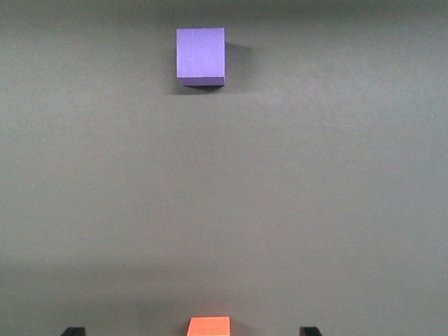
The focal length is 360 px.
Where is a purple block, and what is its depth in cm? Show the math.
Location: (200, 46)
Edge pixels: (201, 28), (201, 85)
Apparent size = 85 - 28 = 57 px
True size ≈ 7.1 cm
Distance = focal length × true size / apparent size = 360 × 7.1 / 57 = 44.8 cm
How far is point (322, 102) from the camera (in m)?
0.520
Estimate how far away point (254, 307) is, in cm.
57.2
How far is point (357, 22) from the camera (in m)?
0.502
